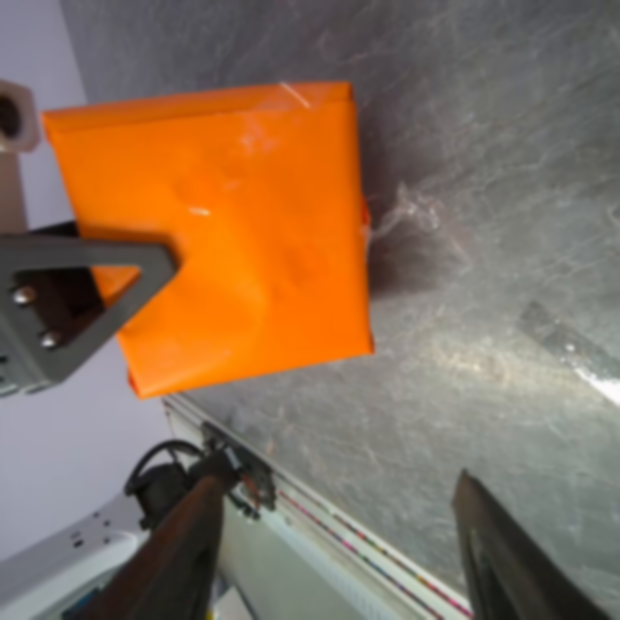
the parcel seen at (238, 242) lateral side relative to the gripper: left
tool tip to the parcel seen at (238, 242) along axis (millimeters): 112
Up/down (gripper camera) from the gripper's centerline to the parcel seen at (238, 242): up
